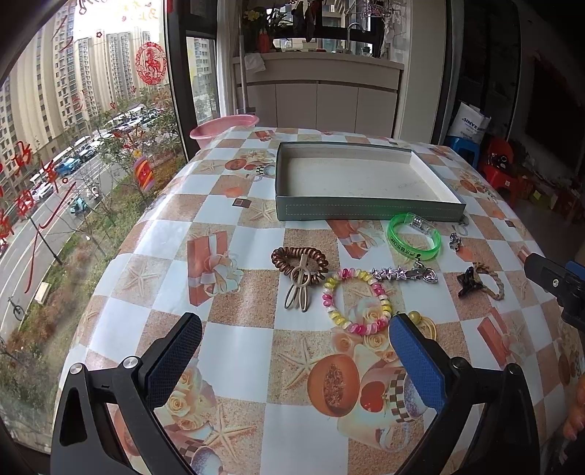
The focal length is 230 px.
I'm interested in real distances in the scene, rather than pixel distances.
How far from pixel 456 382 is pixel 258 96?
1.73m

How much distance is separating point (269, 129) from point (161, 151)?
72.4cm

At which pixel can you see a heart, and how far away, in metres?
(406, 274), 0.220 metres

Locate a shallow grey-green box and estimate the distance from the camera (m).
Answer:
[366, 212], 0.281 m

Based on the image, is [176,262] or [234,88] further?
[234,88]

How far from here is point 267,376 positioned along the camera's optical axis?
158mm

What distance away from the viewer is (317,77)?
46.89 inches

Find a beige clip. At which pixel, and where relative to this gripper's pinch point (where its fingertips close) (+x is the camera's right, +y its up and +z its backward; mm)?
(300, 278), offset (6, 7, -85)

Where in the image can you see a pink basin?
(223, 128)

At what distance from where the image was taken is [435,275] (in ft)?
0.71

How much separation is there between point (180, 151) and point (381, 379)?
4.566ft

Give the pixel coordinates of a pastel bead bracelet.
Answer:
[357, 301]

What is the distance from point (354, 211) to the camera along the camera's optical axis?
10.97 inches

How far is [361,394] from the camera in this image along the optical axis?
5.70 inches

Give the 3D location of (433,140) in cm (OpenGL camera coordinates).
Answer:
(101.8, 80.5, -128.5)

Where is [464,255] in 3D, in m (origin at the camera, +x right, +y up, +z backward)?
(0.232, -0.008, -0.245)

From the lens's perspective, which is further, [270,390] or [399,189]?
[399,189]

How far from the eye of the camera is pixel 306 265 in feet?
0.71

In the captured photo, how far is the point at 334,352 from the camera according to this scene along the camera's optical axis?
0.565 ft

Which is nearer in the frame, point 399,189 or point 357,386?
point 357,386

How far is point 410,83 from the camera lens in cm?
103.2

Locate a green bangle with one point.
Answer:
[413, 242]

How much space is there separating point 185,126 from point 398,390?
1.42 metres
